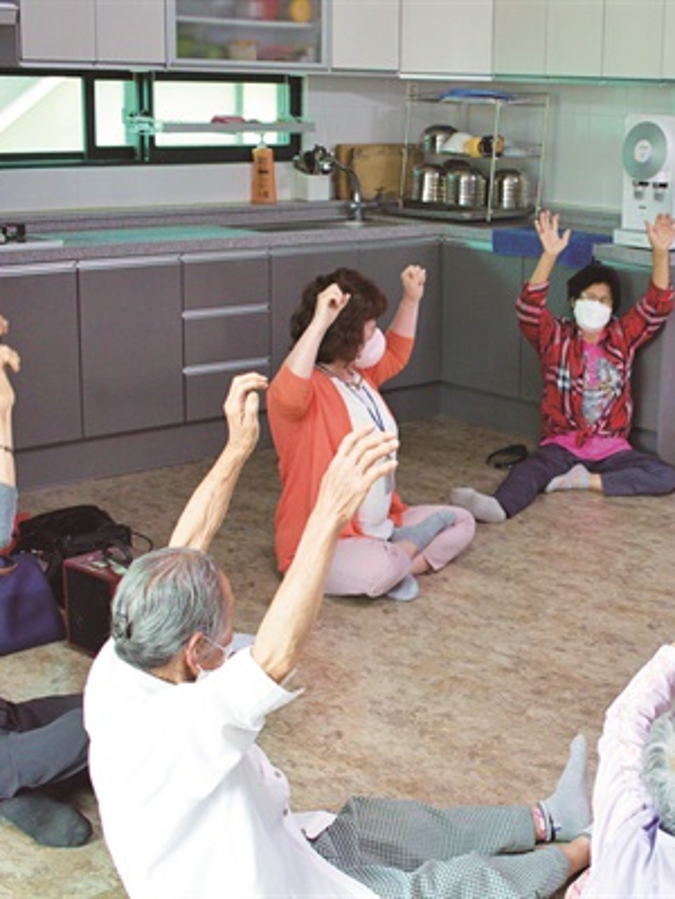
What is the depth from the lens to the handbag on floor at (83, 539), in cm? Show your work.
Edge pixels: (56, 603), (152, 541)
Actual span parallel to the image plane ~ 31.2 cm
Apparent span = sqrt((152 - 56)**2 + (603 - 541)**2) = 114 px
Focal length ~ 1640 px
Depth = focal length * actual span / apparent span = 1640 * 31.2 / 114 = 448.8 cm
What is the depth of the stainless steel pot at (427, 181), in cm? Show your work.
Edge pixels: (427, 164), (427, 203)
Actual span parallel to the image plane ~ 17.0 cm
Apparent span = 203 - 164 = 39 px
Depth = focal length * actual span / apparent span = 1640 * 17.0 / 39 = 714.9 cm
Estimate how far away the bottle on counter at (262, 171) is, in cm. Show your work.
Edge pixels: (264, 145), (264, 204)
Actual span parallel to the image plane ~ 24.2 cm
Apparent span = 204 - 145 = 59 px
Depth = focal length * actual span / apparent span = 1640 * 24.2 / 59 = 672.7 cm
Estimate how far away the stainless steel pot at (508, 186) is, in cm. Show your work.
Edge pixels: (510, 168), (510, 210)
Actual span parallel to the image plane ~ 18.1 cm
Apparent span = 210 - 168 = 42 px
Depth = focal length * actual span / apparent span = 1640 * 18.1 / 42 = 706.8 cm
